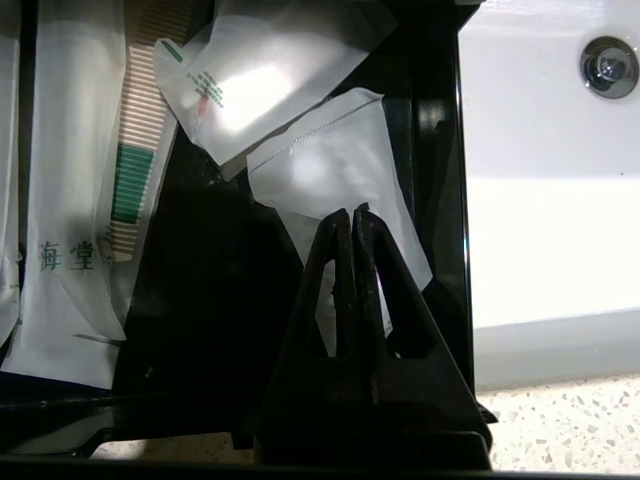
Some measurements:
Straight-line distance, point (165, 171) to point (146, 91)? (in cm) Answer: 3.1
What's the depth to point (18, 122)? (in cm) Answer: 15.2
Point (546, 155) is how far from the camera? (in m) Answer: 0.371
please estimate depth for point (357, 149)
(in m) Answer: 0.164
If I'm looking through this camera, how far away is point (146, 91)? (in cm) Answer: 16.2
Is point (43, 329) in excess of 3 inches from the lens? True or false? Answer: true
